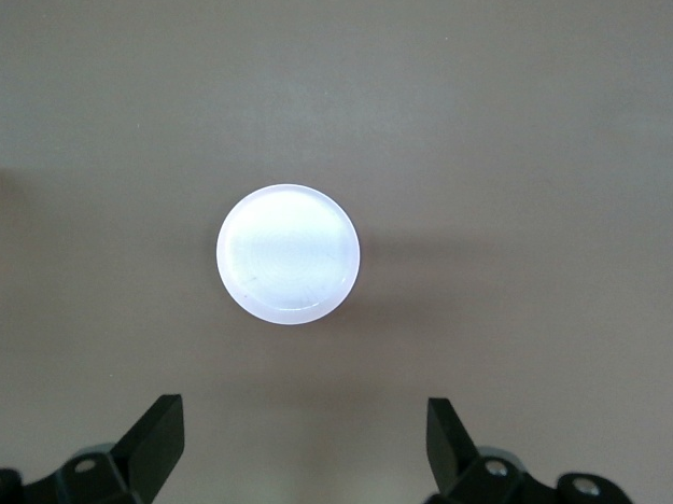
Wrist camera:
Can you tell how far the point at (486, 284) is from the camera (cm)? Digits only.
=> 57
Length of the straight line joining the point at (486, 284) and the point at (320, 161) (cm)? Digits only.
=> 28
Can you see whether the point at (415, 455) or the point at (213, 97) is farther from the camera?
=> point at (415, 455)
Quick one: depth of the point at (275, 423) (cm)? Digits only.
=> 60
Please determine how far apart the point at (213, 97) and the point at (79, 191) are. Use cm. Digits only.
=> 22
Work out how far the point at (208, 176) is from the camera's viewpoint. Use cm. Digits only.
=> 54
